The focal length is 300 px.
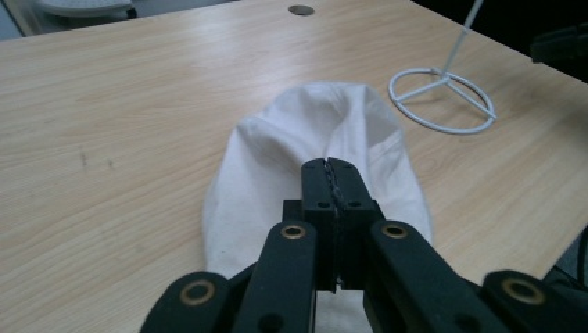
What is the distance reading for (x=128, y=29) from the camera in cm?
45.4

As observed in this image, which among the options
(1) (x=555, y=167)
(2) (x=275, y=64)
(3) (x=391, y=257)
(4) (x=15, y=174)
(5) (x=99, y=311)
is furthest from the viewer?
(2) (x=275, y=64)

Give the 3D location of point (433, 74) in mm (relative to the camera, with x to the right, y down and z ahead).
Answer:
(205, -134, 436)

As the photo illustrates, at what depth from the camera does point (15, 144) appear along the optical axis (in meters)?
0.289

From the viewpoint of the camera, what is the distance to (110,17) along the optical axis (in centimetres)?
168.8

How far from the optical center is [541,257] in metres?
0.253

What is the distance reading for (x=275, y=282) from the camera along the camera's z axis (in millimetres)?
57

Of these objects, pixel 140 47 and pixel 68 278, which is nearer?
pixel 68 278

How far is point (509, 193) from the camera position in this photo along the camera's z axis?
297 millimetres

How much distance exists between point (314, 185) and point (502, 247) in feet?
0.810

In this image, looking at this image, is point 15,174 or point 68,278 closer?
point 68,278

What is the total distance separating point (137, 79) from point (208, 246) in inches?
10.56

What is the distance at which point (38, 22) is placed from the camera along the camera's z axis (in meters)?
1.559

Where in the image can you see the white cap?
(278, 172)

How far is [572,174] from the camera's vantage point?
0.323 metres

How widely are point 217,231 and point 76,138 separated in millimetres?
201

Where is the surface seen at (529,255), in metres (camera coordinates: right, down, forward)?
(0.201, 0.077, 0.253)

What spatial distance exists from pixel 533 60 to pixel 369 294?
43.2 centimetres
